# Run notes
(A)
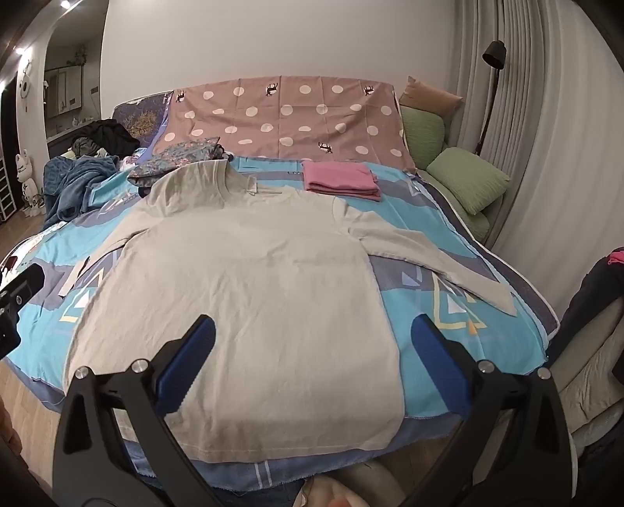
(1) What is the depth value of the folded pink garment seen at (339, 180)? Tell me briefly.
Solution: That's 0.603 m.
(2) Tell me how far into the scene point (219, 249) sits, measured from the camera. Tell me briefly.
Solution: Close to 0.359 m.
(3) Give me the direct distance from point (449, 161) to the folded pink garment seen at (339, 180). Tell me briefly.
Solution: Just about 0.946 m.
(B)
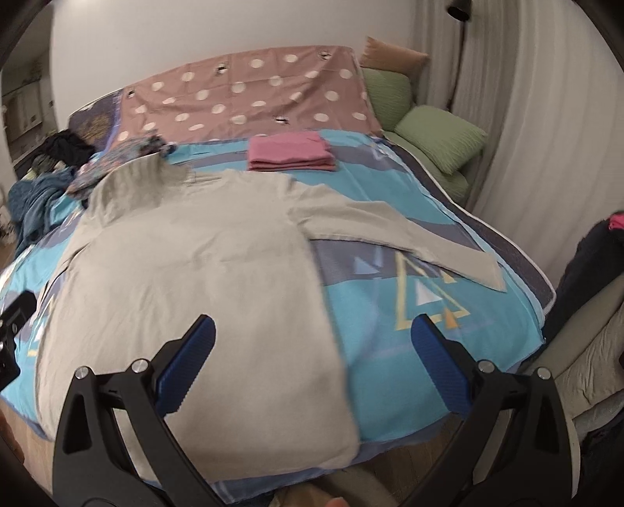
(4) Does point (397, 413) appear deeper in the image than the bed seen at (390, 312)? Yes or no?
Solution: no
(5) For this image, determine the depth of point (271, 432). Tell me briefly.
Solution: Roughly 0.167 m.
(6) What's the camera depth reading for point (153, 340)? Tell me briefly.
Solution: That's 0.206 m.
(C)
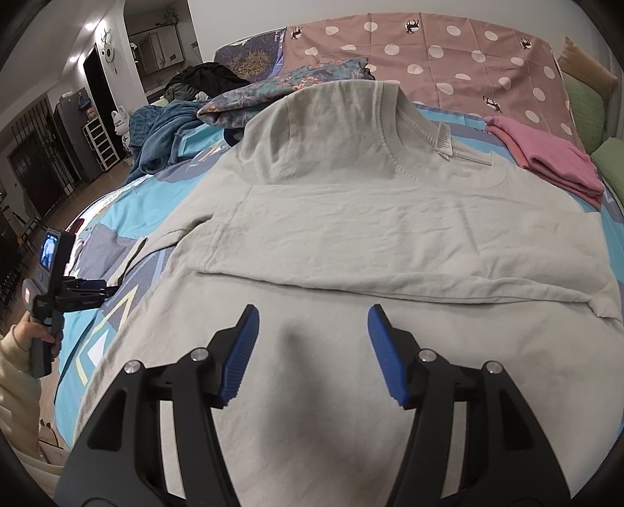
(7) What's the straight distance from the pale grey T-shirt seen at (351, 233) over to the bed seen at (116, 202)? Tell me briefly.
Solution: approx 0.778 m
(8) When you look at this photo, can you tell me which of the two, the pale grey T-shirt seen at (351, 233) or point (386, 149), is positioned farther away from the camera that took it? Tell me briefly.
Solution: Looks like point (386, 149).
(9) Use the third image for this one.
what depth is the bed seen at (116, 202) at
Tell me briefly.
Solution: Depth: 0.568 m.
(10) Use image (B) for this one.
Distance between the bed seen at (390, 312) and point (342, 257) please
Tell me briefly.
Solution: roughly 0.097 m
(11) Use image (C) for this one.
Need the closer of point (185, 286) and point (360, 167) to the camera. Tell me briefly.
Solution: The nearer one is point (185, 286).
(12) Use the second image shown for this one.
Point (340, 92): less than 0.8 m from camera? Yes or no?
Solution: no
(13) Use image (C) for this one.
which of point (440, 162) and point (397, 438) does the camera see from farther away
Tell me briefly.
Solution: Probably point (440, 162).
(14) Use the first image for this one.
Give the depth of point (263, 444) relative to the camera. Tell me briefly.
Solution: Roughly 0.192 m from the viewpoint.
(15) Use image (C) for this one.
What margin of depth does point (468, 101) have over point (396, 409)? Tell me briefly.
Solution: Estimated 0.477 m.
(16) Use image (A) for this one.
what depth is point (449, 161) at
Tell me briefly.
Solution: Around 1.144 m.
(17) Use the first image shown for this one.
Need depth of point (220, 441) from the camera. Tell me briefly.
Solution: Close to 0.175 m.
